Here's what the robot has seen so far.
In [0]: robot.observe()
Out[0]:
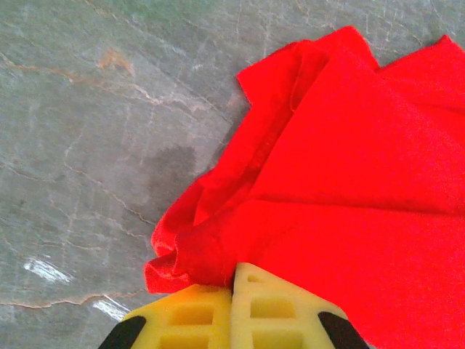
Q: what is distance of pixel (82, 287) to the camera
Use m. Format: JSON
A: {"estimate_m": 0.159}
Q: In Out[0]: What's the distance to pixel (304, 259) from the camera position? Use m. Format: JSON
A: {"estimate_m": 0.163}
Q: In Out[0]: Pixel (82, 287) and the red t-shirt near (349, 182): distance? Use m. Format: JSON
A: {"estimate_m": 0.164}
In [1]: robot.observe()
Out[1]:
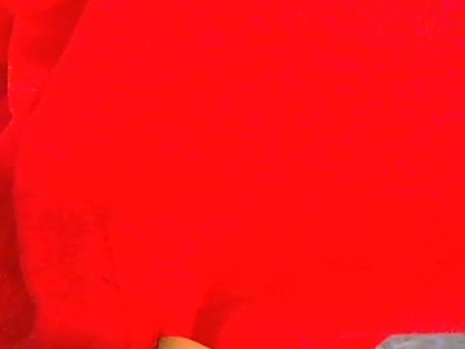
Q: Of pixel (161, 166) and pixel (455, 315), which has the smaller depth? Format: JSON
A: {"estimate": "pixel (161, 166)"}
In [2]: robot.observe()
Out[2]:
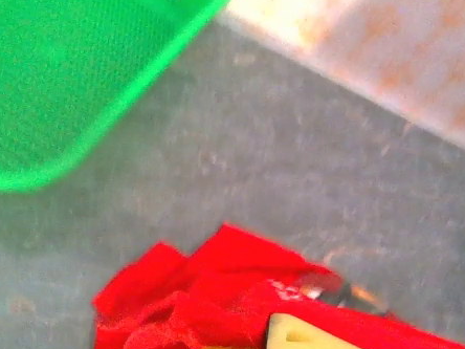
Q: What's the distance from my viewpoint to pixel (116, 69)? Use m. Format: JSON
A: {"estimate_m": 0.488}
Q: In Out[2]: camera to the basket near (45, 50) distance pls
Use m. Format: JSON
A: {"estimate_m": 0.469}
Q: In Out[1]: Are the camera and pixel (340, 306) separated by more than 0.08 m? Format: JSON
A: {"estimate": true}
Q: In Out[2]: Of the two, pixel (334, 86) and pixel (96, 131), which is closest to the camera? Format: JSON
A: {"estimate": "pixel (96, 131)"}
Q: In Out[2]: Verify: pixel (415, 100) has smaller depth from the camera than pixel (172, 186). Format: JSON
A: {"estimate": false}
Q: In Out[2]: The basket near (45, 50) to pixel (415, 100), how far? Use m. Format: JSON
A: {"estimate_m": 0.521}
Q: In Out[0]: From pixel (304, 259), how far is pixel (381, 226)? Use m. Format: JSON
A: {"estimate_m": 0.052}
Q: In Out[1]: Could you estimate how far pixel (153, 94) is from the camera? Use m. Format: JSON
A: {"estimate_m": 0.146}
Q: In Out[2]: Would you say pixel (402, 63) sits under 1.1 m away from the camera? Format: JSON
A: {"estimate": true}
